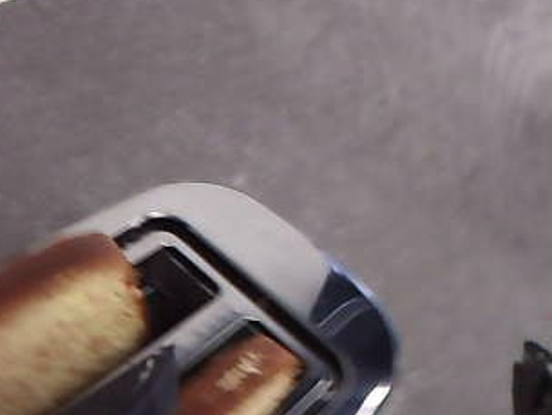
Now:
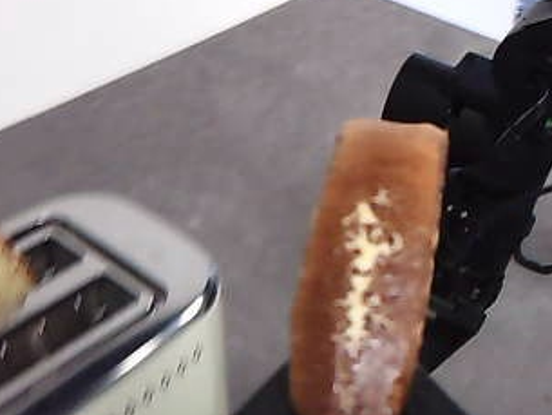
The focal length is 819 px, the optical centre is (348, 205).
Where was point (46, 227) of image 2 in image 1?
[159, 230]
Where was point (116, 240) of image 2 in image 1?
[258, 263]
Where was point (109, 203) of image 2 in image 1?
[236, 200]
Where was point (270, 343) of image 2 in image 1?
hidden
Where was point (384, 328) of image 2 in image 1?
moved
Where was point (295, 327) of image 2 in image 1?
moved
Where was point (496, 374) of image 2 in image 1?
out of view
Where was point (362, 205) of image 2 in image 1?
moved
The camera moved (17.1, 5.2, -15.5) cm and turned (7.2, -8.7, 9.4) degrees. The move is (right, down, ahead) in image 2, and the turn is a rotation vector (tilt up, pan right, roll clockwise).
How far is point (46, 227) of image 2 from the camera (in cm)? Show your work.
Same point in image 1: (159, 230)
Lens distortion: small
With the camera's turn undone = (159, 230) rotated by (-7.2, 8.7, -9.4) degrees = (299, 352)
Parallax in x = 299 - 46 = 253 px
Pixels from centre = 299 - 348 = -49 px
Depth = (focal length × move right - pixels from centre × move ahead) / parallax = (819 × 17.1 - (-49) × (-15.5)) / 253 = (14004.9 - 759.5) / 253 = 13245.4 / 253 = 52.4 cm
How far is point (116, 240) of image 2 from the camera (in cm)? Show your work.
Same point in image 1: (258, 263)
Lens distortion: small
With the camera's turn undone = (258, 263) rotated by (-7.2, 8.7, -9.4) degrees = (401, 371)
Parallax in x = 401 - 116 = 285 px
Pixels from centre = 401 - 348 = 53 px
Depth = (focal length × move right - pixels from centre × move ahead) / parallax = (819 × 17.1 - 53 × (-15.5)) / 285 = (14004.9 - (-821.5)) / 285 = 14826.4 / 285 = 52.0 cm
